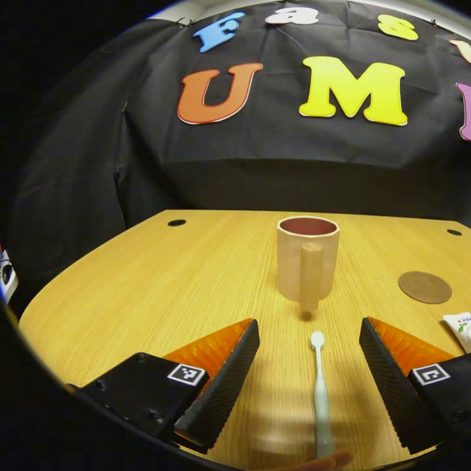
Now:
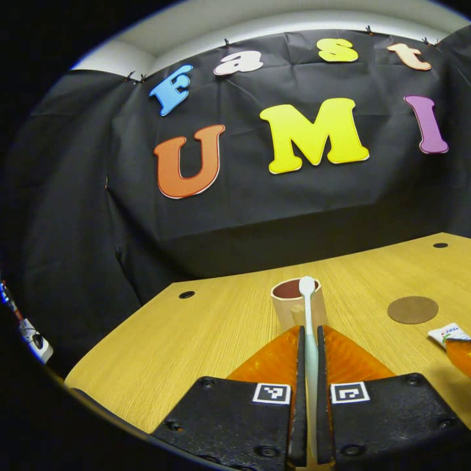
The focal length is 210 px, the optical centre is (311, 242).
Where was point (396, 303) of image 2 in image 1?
[408, 275]
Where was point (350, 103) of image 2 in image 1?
[400, 72]
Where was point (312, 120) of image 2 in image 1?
[357, 76]
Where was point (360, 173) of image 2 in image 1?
[393, 136]
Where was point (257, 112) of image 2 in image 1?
[301, 58]
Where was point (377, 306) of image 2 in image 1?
[387, 274]
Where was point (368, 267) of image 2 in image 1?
[379, 232]
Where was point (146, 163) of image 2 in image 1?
[171, 90]
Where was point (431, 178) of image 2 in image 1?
[461, 164]
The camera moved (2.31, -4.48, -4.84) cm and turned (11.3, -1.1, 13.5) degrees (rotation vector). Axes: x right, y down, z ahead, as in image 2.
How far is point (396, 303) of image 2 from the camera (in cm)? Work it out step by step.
Match in image 1: (408, 275)
Lens distortion: too large to triangulate
Depth ≈ 33.6 cm
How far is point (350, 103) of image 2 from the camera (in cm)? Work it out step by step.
Match in image 1: (400, 72)
Lens distortion: too large to triangulate
Depth ≈ 58.0 cm
